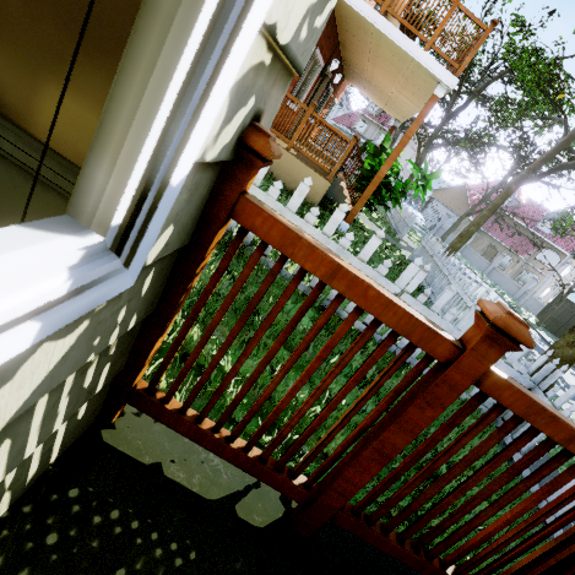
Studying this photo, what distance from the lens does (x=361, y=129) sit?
188ft

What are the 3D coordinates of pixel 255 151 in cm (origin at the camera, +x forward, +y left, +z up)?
(100, 7, 32)

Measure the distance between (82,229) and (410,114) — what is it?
50.1 ft

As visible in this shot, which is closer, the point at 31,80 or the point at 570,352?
the point at 31,80

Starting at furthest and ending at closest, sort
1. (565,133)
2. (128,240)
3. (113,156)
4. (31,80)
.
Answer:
(565,133) → (31,80) → (128,240) → (113,156)

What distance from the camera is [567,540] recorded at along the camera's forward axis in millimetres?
1257

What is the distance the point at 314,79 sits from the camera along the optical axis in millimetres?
11582

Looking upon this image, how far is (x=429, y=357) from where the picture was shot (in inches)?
44.6

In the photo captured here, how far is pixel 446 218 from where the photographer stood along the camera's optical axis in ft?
134

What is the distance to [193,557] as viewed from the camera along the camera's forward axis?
1.13 m

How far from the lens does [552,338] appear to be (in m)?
23.5

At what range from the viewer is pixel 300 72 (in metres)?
1.13

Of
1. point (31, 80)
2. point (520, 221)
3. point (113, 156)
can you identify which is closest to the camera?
point (113, 156)

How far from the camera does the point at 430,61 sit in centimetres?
814

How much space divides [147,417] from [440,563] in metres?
1.28

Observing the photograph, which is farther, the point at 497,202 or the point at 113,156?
the point at 497,202

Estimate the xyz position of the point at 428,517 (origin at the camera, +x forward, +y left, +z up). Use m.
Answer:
(1.32, -0.52, -0.84)

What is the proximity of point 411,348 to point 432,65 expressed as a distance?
8.72m

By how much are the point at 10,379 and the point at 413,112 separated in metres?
14.6

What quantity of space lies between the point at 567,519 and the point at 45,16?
218 centimetres

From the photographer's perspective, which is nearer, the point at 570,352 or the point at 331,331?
the point at 331,331

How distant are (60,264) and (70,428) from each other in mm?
759

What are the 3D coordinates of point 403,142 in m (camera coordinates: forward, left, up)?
(8.75, -2.56, 3.07)
